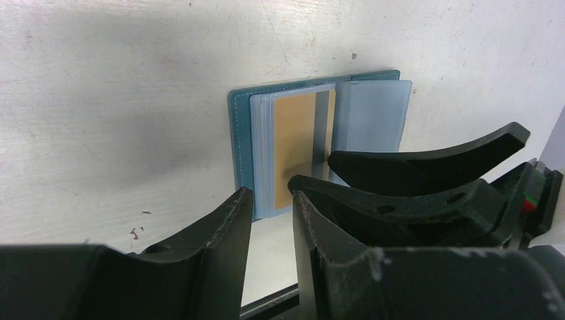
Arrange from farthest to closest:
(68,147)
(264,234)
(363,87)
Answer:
1. (264,234)
2. (363,87)
3. (68,147)

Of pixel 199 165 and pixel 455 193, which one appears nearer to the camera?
pixel 455 193

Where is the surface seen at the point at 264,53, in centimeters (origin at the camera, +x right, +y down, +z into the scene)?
(-1.1, -7.0, 18.3)

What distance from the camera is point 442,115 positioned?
323mm

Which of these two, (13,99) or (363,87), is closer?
(13,99)

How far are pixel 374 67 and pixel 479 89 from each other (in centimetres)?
19.5

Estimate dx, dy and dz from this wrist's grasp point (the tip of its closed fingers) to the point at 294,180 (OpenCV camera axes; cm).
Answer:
(1.4, -0.6, 4.5)

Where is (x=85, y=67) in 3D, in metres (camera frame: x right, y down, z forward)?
(-0.094, -0.046, 0.137)

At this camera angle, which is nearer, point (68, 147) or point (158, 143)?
point (68, 147)

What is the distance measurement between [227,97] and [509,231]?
6.07 inches

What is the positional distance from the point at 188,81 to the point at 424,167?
0.150 metres

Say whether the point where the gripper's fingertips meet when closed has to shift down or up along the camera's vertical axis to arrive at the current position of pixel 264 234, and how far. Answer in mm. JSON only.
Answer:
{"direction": "down", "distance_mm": 43}

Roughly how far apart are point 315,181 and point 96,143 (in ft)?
0.416

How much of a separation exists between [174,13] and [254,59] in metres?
0.052

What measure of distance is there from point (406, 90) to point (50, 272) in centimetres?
25.0

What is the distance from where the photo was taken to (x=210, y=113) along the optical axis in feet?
0.588

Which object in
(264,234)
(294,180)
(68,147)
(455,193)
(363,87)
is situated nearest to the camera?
(455,193)

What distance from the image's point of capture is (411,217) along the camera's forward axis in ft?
0.411

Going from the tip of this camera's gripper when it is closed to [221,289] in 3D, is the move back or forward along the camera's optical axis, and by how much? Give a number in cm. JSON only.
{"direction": "back", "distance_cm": 7.1}

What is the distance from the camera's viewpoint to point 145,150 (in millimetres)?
167

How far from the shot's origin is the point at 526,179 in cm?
11.9

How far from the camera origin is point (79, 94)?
140 millimetres

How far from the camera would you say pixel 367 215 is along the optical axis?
149 millimetres

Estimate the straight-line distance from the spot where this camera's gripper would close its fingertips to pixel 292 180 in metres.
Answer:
0.048

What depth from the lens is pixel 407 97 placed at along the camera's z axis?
0.778ft

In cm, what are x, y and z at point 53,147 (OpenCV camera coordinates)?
(-11.4, -0.8, 14.2)

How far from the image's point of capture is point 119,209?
0.172 meters
